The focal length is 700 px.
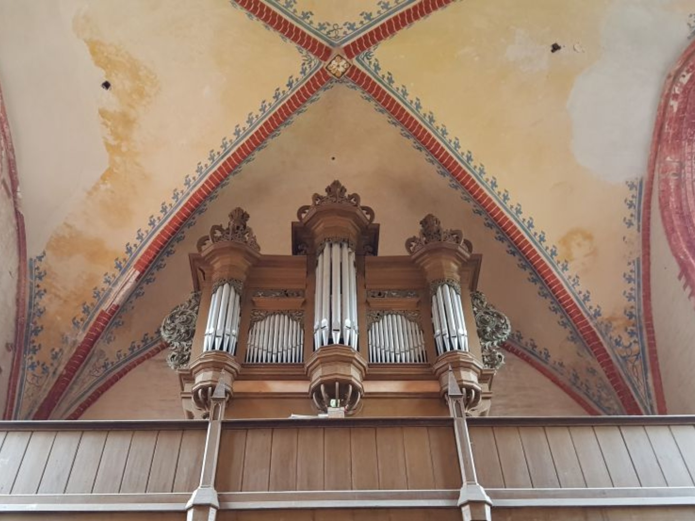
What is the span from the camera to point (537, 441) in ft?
17.8

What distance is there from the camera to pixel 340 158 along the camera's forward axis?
10.3 metres

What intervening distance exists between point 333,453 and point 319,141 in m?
5.70

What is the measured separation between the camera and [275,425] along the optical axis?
551 centimetres

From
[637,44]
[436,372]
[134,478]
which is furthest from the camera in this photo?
[637,44]

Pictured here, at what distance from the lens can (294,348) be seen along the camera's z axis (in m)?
7.62

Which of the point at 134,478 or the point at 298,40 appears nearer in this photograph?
the point at 134,478

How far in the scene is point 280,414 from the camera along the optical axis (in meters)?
7.09

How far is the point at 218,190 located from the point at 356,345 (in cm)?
367

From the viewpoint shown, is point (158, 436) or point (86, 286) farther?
point (86, 286)

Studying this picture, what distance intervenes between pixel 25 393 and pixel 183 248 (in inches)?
110

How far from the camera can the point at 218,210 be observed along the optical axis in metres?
10.2

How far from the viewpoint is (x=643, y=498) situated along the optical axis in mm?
4988

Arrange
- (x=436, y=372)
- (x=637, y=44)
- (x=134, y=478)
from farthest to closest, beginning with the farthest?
(x=637, y=44)
(x=436, y=372)
(x=134, y=478)

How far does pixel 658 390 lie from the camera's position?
878cm

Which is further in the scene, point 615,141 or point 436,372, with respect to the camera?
point 615,141

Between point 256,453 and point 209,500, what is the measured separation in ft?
1.95

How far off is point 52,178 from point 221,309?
10.4ft

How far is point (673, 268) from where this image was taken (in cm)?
856

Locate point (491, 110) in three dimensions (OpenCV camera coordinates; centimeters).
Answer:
(194, -203, 946)

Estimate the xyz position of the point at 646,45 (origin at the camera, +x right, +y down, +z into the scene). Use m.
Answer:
(3.67, -2.64, 8.54)

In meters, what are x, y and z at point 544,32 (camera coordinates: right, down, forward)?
(2.47, -2.86, 8.75)

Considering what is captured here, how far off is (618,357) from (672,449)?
3976 millimetres
